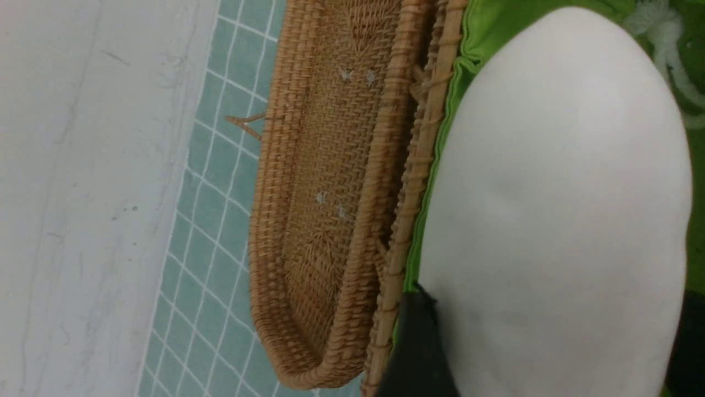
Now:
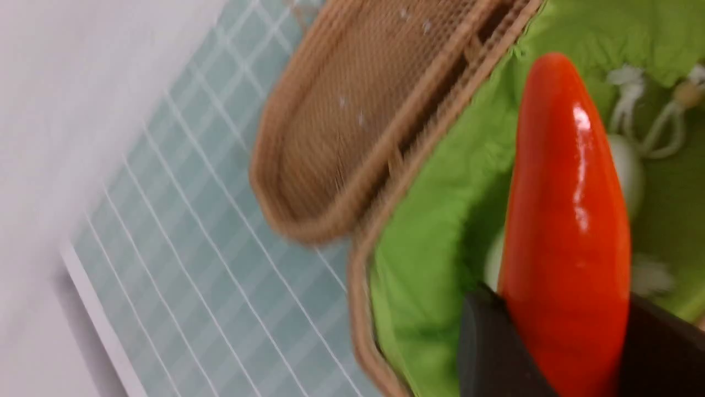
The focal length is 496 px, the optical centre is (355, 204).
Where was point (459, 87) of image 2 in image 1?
[415, 139]
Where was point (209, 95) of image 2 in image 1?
[204, 236]
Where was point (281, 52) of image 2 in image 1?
[252, 167]
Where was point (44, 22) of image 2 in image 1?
[15, 233]
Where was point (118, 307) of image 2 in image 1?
out of view
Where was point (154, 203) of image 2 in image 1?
[190, 368]
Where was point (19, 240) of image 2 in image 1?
out of view
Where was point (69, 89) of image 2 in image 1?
[67, 286]
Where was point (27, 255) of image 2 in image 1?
out of view
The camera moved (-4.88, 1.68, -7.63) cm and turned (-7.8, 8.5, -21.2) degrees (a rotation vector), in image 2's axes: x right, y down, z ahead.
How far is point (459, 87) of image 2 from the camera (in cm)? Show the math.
In image 1: (415, 139)
Lens distortion: small
With the camera's turn undone = (415, 139) rotated by (7.8, -8.5, 21.2) degrees = (375, 84)
Parallax in x = 375 - 459 = -84 px
Pixels from centre = 375 - 355 = 20 px
Depth = (focal length * move right - pixels from centre * move ahead) / parallax = (496 * (-4.88) - 20 * (-7.63)) / (-84) = (-2420.48 - (-152.6)) / (-84) = -2267.88 / (-84) = 27.0 cm
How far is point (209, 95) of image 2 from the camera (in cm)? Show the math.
In image 1: (204, 236)
Lens distortion: small
With the camera's turn undone = (204, 236) rotated by (7.8, -8.5, 21.2) degrees = (130, 95)
Parallax in x = 130 - 209 = -79 px
Pixels from centre = 130 - 355 = -225 px
Depth = (focal length * move right - pixels from centre * move ahead) / parallax = (496 * (-4.88) - (-225) * (-7.63)) / (-79) = (-2420.48 - 1716.75) / (-79) = -4137.23 / (-79) = 52.4 cm
